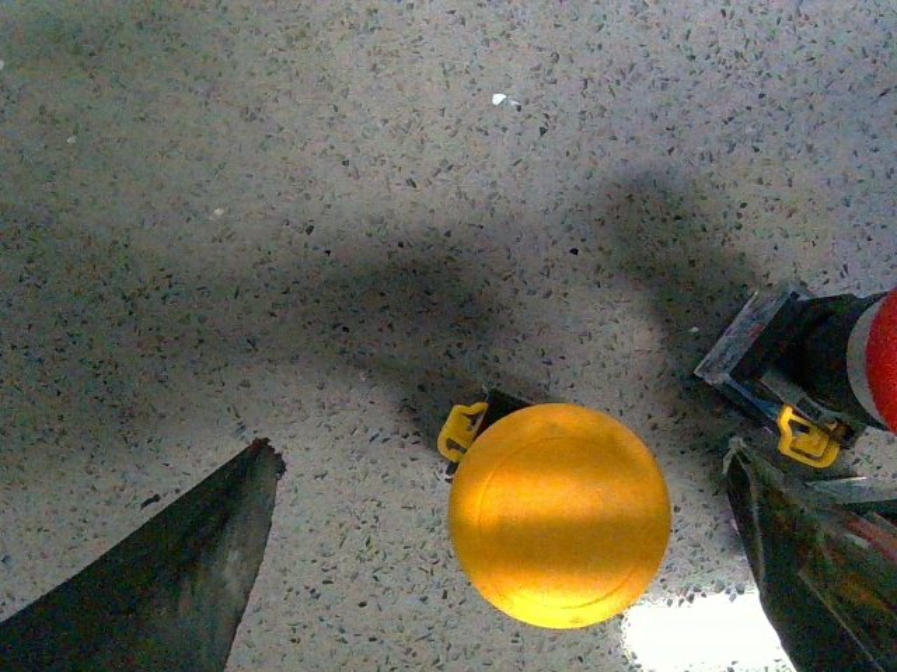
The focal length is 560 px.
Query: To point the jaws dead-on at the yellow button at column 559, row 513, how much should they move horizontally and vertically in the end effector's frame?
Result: 0.4 inches right, 0.1 inches down
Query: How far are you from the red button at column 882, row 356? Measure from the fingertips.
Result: 2.7 inches
